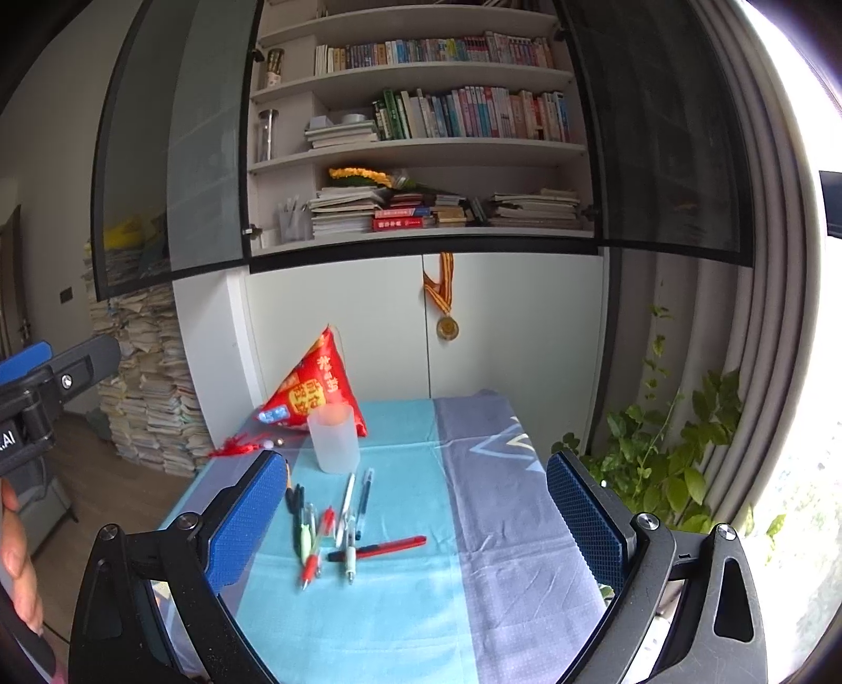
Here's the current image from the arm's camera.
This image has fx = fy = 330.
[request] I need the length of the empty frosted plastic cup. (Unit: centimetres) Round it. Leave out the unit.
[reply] 12
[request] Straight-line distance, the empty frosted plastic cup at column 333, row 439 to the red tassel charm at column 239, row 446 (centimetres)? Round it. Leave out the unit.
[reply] 23
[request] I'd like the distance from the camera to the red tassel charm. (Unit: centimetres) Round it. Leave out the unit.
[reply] 53
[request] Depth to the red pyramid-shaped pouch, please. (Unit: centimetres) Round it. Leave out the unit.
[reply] 55
